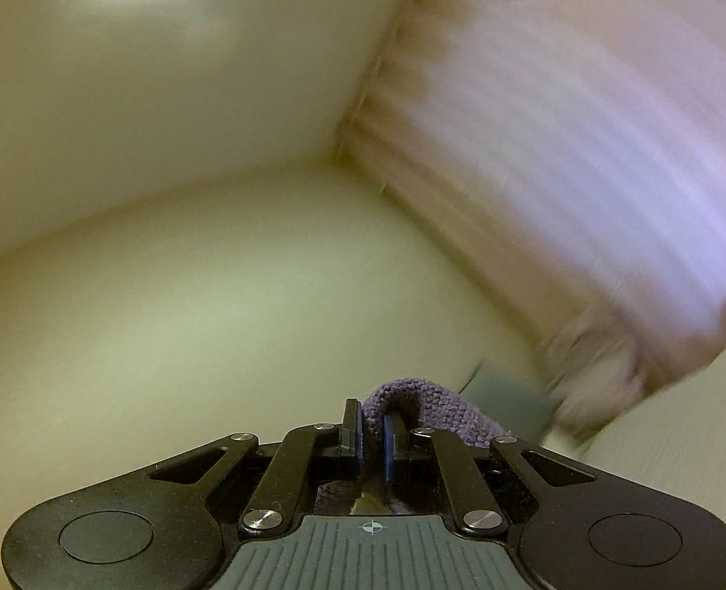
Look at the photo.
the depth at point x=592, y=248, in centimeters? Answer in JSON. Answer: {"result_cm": 132}
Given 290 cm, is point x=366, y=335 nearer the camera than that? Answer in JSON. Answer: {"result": true}
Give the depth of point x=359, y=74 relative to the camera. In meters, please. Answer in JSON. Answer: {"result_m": 1.75}
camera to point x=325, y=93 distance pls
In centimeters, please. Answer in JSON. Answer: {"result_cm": 173}
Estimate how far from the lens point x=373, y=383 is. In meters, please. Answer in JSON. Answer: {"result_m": 1.32}
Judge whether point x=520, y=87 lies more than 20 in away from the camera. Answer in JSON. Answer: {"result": true}
